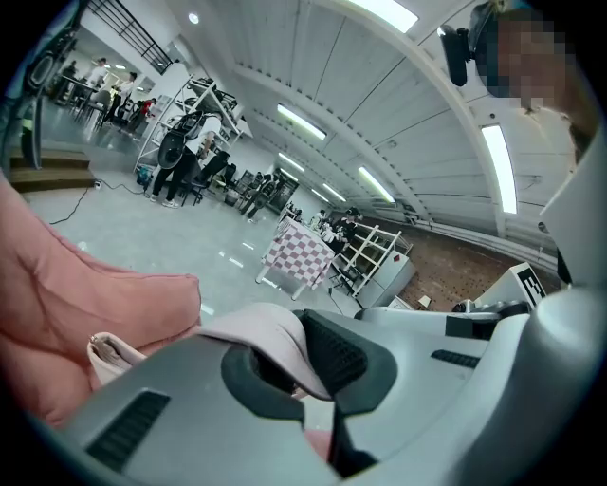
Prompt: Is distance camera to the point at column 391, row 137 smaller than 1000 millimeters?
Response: no

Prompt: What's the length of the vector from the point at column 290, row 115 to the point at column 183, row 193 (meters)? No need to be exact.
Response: approx. 2.82 meters

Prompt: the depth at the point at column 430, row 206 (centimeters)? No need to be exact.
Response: approx. 294 centimeters

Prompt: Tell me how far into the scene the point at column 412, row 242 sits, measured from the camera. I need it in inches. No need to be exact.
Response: approx. 141 inches

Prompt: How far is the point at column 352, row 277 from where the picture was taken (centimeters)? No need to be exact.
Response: approx. 351 centimeters

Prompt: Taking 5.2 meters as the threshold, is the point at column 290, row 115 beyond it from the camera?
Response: no

